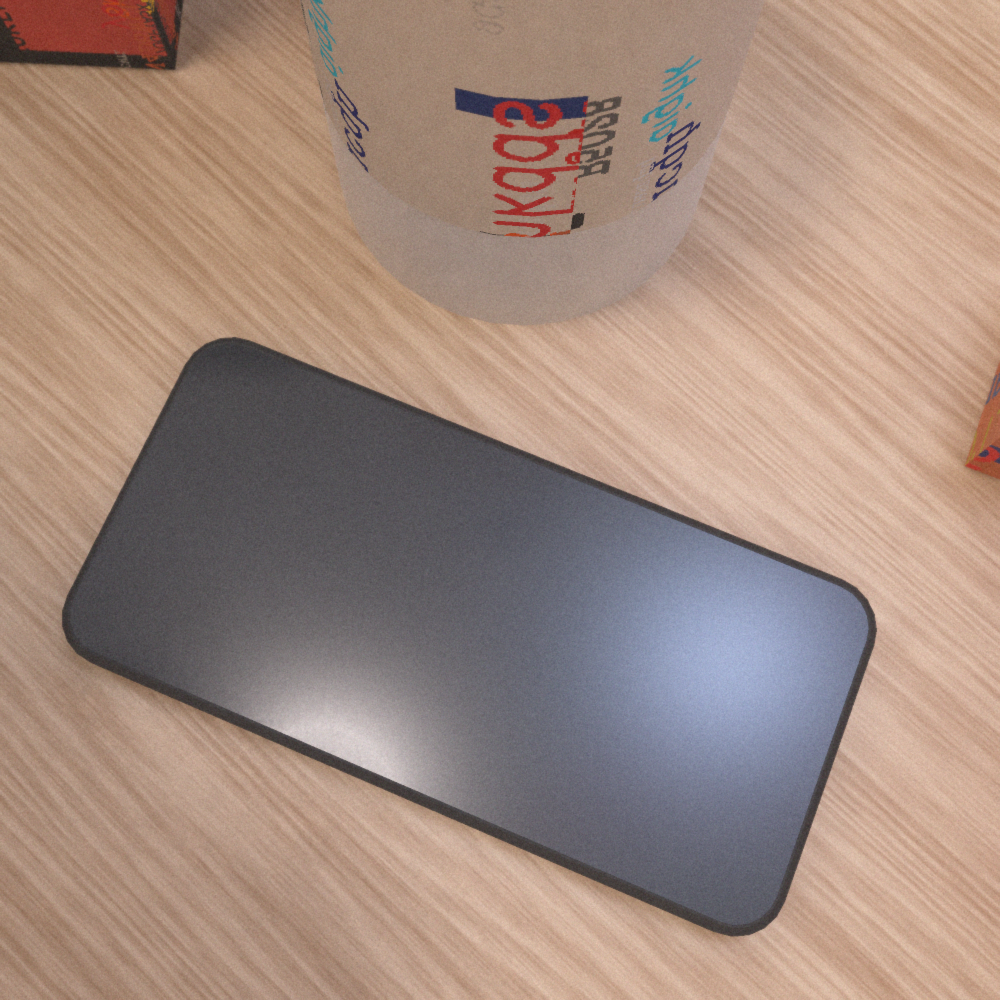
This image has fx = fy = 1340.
> From where this photo was taken, how far away is the phone @ x=478, y=632?
roughly 24.4 centimetres
> What's the distance from my viewpoint to point x=722, y=909?
roughly 23.2 centimetres
> What's the camera depth reading for point x=724, y=143?
roughly 27.9 centimetres
> Less than 31 centimetres from the camera: is that where point x=428, y=757 is?
yes
> Assess if point x=363, y=463 is at a larger distance from the camera than point x=497, y=179.
yes
> please estimate depth for point x=810, y=685
roughly 24.3 centimetres
> Where along the depth axis is point x=472, y=762, counting from the camera?
roughly 23.8 centimetres
